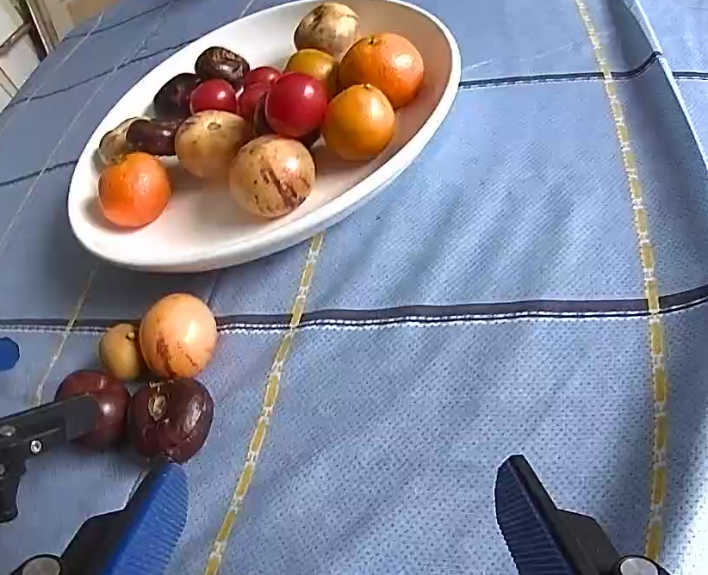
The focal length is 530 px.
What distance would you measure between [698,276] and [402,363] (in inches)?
5.10

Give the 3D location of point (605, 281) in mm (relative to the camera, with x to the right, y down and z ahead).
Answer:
(104, -4, 204)

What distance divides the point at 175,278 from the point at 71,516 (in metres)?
0.141

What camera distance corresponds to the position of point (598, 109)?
0.858ft

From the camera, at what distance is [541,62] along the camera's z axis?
29.9cm

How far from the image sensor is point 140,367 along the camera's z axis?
0.786ft

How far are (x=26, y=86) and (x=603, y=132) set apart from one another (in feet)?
2.371

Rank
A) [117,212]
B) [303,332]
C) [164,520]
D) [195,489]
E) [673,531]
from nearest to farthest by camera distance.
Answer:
[164,520] → [673,531] → [195,489] → [303,332] → [117,212]

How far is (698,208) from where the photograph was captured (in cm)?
19.9

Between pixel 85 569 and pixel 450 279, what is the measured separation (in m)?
0.187

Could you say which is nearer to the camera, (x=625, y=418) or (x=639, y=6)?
(x=625, y=418)

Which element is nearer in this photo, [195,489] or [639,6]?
[195,489]

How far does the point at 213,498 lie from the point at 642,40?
1.155 feet

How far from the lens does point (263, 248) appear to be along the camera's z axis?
23.2 cm

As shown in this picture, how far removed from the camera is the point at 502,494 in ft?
0.354

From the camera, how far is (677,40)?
28.0 centimetres

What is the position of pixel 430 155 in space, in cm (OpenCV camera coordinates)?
(4.1, -7.1, 27.8)

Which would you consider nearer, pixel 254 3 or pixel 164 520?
pixel 164 520

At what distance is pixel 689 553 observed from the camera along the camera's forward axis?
121 mm

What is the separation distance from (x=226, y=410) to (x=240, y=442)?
0.018 m

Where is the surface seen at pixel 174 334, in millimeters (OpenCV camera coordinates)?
(-80, 20, 226)

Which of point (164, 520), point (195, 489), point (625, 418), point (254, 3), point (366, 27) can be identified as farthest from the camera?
point (254, 3)

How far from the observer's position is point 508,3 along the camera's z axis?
35.4cm
